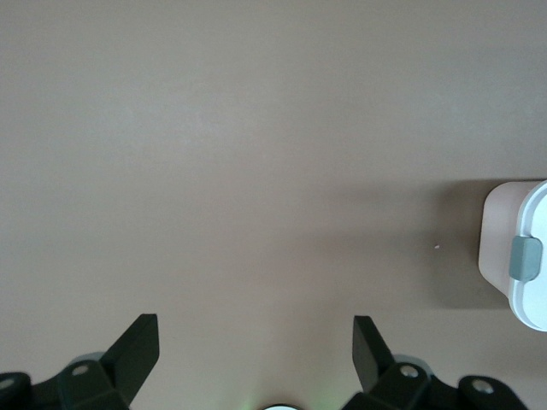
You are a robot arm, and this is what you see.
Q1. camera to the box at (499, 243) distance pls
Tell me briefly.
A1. The box at (499, 243) sits 546 mm from the camera.

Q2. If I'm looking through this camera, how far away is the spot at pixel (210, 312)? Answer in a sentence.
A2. The spot at pixel (210, 312) appears at a camera distance of 672 mm.

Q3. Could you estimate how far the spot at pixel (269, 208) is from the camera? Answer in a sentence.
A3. The picture puts the spot at pixel (269, 208) at a depth of 631 mm.

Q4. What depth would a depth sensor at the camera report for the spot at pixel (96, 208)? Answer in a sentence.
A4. The distance from the camera to the spot at pixel (96, 208) is 639 mm.

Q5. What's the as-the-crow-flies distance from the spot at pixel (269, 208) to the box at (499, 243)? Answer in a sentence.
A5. Between the spot at pixel (269, 208) and the box at (499, 243), the distance is 397 mm.

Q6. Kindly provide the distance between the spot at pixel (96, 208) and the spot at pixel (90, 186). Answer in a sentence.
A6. The straight-line distance between the spot at pixel (96, 208) and the spot at pixel (90, 186) is 44 mm.

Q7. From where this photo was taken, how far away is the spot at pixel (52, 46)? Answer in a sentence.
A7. From the lens, the spot at pixel (52, 46) is about 587 mm away.

